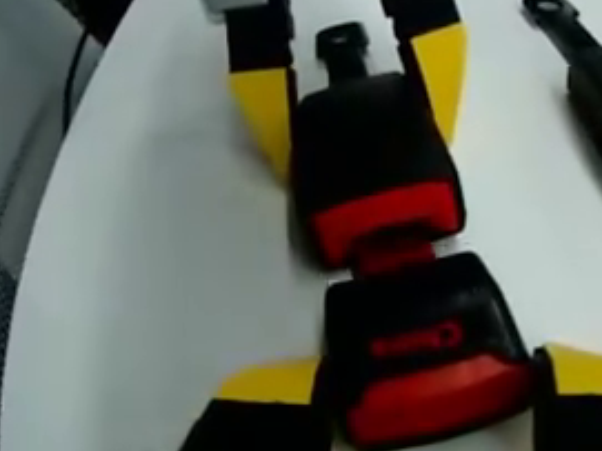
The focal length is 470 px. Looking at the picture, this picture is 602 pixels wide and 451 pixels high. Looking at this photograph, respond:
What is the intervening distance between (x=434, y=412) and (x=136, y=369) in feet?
0.333

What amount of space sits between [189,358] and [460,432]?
0.087 meters

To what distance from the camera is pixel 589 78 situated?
148 millimetres

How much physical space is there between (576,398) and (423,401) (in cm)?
3.7

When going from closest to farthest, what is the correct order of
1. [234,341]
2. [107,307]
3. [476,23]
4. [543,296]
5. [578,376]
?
[578,376] < [543,296] < [234,341] < [107,307] < [476,23]

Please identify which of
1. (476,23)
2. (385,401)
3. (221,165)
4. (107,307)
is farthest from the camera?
(476,23)

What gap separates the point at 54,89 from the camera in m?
0.294

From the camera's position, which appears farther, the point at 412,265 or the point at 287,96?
the point at 287,96

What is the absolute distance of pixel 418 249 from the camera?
0.450 feet

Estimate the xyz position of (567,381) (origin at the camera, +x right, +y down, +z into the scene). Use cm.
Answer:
(5.2, 3.5, 8.2)

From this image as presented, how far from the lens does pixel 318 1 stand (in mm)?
283

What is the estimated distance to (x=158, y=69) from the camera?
0.274 m

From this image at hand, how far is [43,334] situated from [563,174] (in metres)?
0.217

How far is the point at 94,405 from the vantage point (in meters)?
0.147

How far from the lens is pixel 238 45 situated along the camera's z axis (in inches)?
6.09

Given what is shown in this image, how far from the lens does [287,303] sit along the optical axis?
15.4cm

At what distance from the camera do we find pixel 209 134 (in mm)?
219

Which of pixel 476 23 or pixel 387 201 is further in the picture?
pixel 476 23

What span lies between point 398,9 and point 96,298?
0.522 feet

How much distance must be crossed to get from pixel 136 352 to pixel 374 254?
9.2cm

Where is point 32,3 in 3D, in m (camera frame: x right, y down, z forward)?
(-0.213, -0.148, 0.281)

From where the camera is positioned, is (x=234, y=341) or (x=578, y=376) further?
(x=234, y=341)

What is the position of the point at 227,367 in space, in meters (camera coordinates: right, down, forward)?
(-0.025, 0.046, 0.145)
